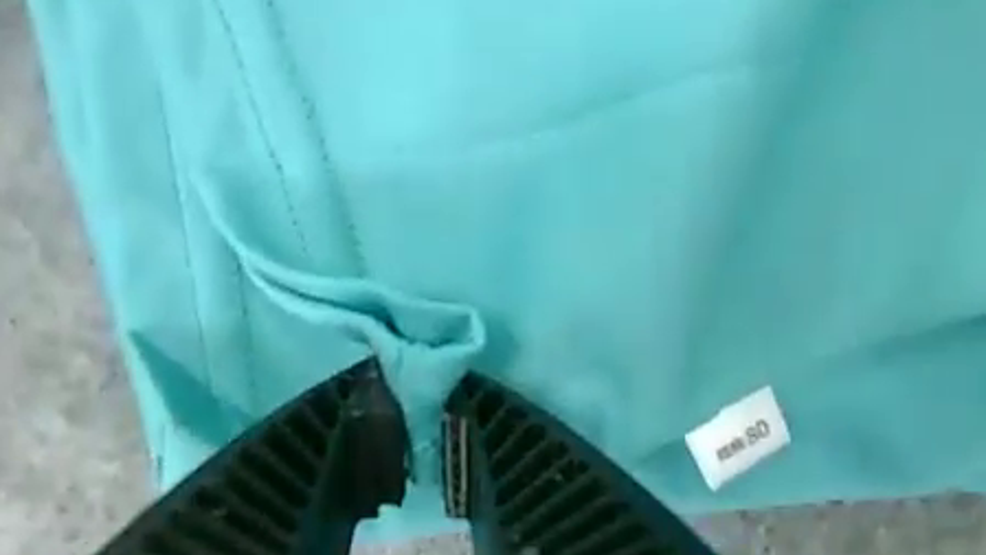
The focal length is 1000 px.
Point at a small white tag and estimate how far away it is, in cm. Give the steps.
Pixel: (745, 435)
Endpoints: (697, 462), (781, 411)
Size in the image = √((781 - 697)² + (462 - 411)²) = 98 px
True size ≈ 1.5 cm
Distance = focal length × true size / size in the image = 1000 × 1.5 / 98 = 15.3 cm
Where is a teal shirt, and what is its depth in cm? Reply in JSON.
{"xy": [646, 62], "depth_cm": 13.3}
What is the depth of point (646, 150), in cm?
13.5
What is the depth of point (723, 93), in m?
0.13
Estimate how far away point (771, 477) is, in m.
0.15
